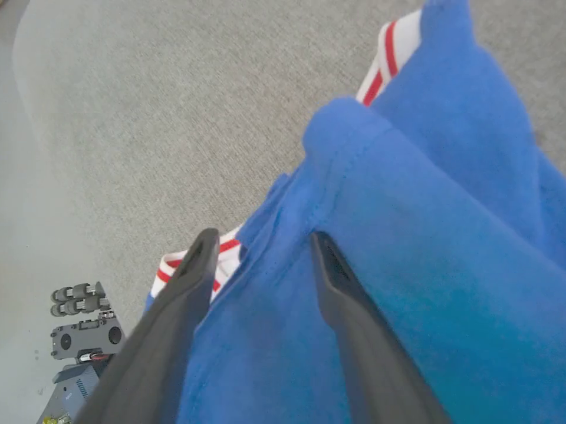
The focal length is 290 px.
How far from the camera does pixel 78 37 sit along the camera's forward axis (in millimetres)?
197

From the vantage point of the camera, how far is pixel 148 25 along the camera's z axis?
0.575ft

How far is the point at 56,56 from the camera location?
201 mm

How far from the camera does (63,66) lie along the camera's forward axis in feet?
0.65
